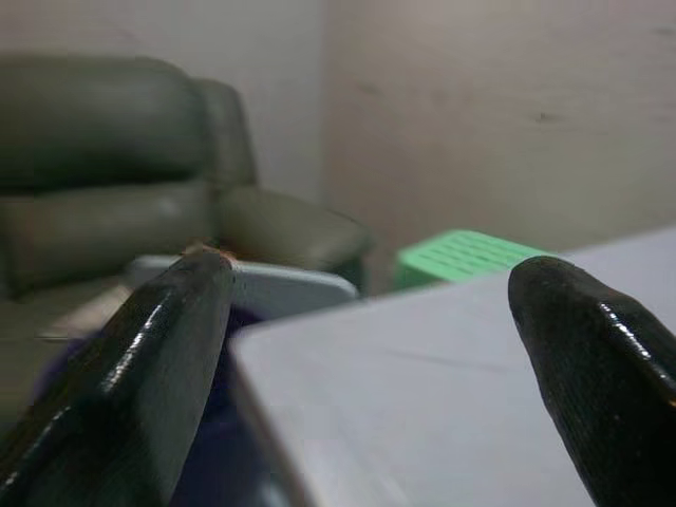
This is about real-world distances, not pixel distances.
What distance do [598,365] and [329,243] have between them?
34.12 inches

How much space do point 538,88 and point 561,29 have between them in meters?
0.113

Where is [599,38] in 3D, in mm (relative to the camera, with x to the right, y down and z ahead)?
(499, -397, 811)

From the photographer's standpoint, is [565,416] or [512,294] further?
[512,294]

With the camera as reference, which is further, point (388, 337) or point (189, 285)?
point (388, 337)

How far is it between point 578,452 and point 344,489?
14.7 cm

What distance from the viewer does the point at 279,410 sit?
0.238 m

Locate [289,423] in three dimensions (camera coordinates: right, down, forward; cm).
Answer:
(-2.5, 9.4, 23.0)

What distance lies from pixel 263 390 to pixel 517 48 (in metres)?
0.953

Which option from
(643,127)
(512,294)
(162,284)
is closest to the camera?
(162,284)

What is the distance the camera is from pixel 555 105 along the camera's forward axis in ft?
2.886

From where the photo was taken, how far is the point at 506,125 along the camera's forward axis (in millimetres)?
978

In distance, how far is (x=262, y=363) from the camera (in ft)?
0.900

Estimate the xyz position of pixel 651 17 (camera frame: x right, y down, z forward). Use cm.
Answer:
(55.9, -40.9, 76.3)

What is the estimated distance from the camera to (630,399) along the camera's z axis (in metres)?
0.062

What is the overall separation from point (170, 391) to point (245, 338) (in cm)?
23.8

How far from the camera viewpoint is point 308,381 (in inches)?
10.18

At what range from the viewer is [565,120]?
2.854 feet

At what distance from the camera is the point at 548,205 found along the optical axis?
92.2 cm

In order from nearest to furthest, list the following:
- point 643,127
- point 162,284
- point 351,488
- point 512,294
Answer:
point 162,284, point 512,294, point 351,488, point 643,127

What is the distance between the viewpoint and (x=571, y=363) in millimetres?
75

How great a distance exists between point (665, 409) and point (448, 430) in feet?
0.608

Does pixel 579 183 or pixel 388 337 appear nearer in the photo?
pixel 388 337
